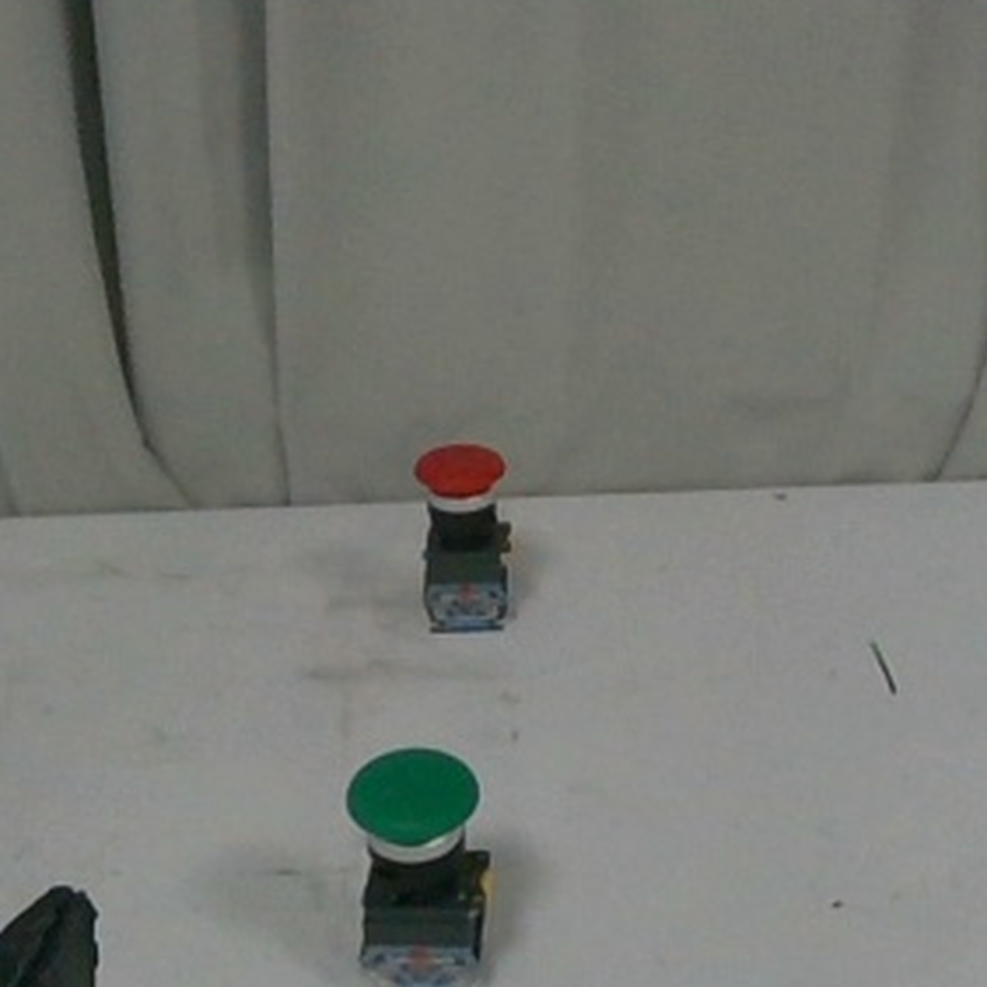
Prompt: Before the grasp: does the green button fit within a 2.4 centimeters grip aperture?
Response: No

